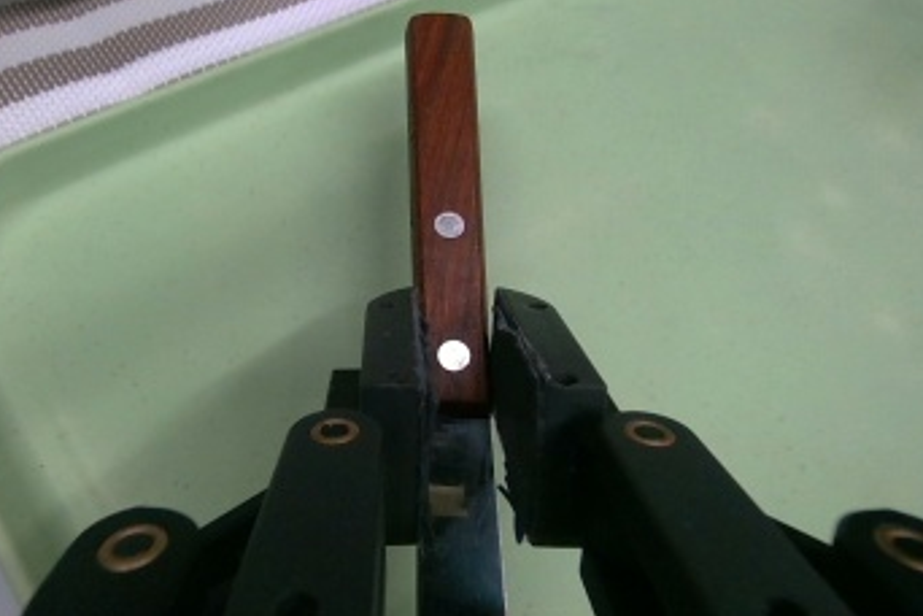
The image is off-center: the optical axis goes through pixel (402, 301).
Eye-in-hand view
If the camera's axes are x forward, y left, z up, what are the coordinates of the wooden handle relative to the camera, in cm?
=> (12.0, -0.8, 5.4)
